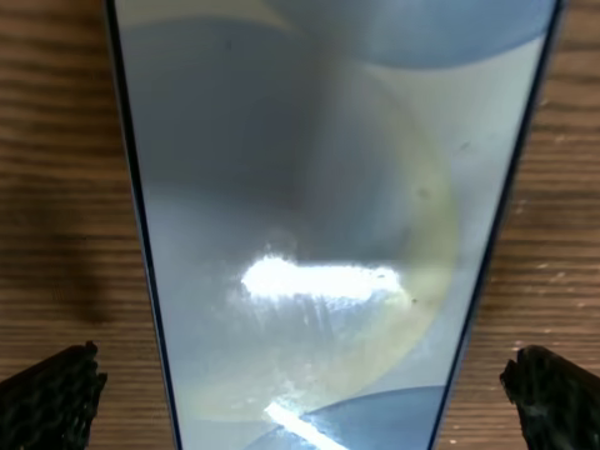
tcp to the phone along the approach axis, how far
1.0 centimetres

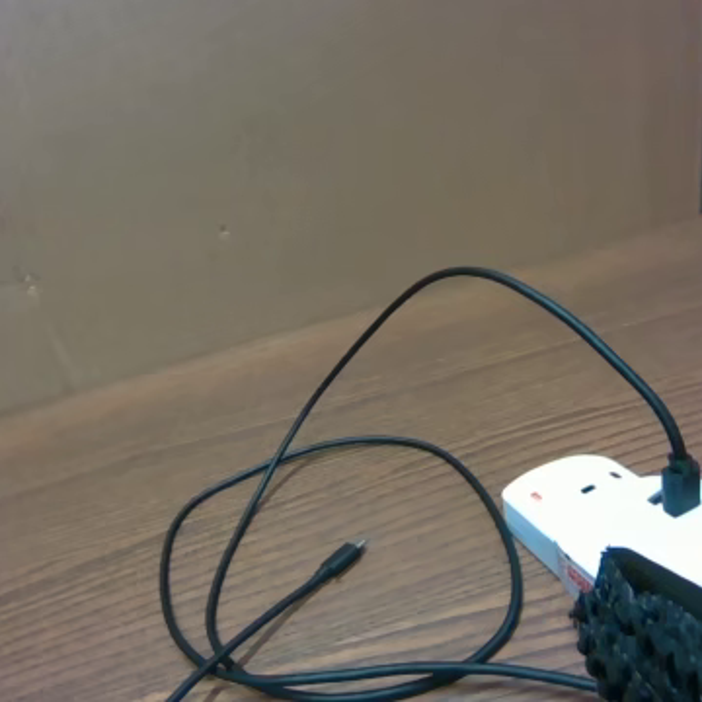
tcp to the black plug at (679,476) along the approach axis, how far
14.2 centimetres

